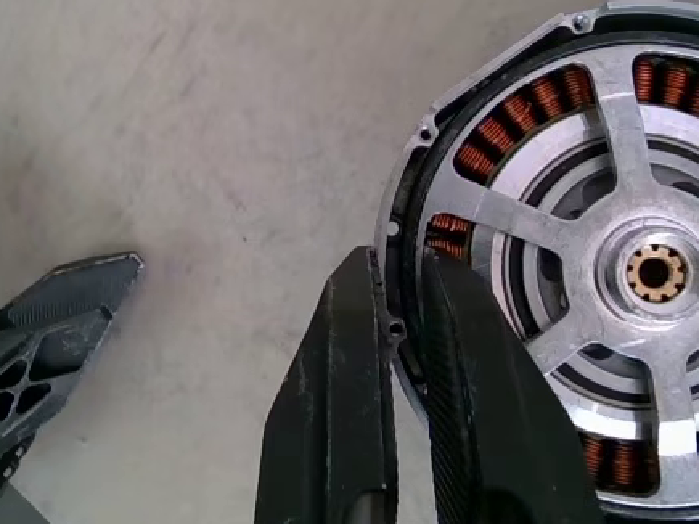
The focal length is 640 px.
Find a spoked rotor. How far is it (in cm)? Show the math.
Position in the image: (653, 269)
Edge pixels: (609, 4), (609, 515)
Apparent size = 515 - 4 = 511 px
True size ≈ 7.8 cm
Depth = focal length · true size / apparent size = 640 · 7.8 / 511 = 9.8 cm
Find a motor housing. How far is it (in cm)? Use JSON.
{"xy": [455, 134], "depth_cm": 10.4}
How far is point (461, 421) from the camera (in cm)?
6.8
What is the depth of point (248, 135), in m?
0.18
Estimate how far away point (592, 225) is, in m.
0.10
